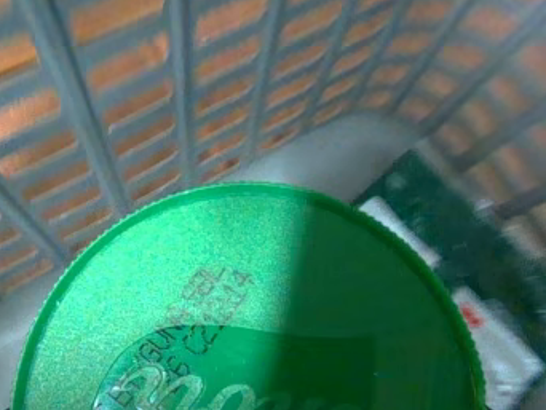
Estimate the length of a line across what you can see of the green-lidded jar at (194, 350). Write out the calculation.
Actual span ≈ 6.0 cm
Edge pixels: (24, 350), (474, 350)
Apparent span = 474 - 24 = 450 px
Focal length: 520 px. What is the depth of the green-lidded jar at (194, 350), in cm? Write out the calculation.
Distance = focal length × actual span / apparent span = 520 × 6.0 / 450 = 6.9 cm
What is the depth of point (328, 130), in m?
0.296
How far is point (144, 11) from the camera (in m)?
0.137
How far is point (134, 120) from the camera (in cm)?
18.1
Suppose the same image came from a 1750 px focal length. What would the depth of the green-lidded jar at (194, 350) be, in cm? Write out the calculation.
Distance = focal length × actual span / apparent span = 1750 × 6.0 / 450 = 23.3 cm
